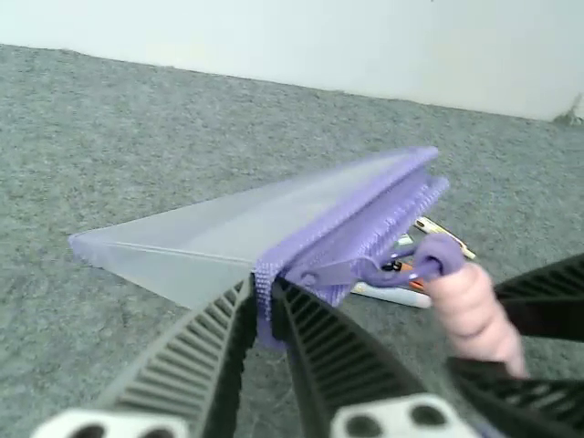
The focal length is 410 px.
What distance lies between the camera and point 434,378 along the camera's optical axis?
0.975 feet

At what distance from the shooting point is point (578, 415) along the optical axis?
0.304 ft

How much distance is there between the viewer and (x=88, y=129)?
1.228ft

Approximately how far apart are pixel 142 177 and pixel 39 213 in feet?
0.269

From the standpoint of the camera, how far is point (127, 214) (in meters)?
0.323

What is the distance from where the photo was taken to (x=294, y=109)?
1.593 ft

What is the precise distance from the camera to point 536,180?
0.521 metres

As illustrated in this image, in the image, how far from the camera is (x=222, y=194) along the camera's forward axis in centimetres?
36.4

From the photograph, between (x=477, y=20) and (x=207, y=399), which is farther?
(x=477, y=20)

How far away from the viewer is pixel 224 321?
0.101 metres

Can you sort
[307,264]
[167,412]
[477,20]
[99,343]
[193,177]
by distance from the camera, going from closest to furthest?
1. [167,412]
2. [307,264]
3. [99,343]
4. [193,177]
5. [477,20]

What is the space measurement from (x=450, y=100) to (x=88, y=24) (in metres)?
0.468

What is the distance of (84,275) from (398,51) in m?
0.439

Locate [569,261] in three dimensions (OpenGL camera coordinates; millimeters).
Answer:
(83, -13, -123)

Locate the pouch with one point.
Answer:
(275,224)

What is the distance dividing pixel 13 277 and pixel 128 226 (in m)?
0.077

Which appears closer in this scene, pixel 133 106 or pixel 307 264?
pixel 307 264

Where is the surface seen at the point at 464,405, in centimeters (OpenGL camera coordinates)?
(12.2, -13.0, -28.9)
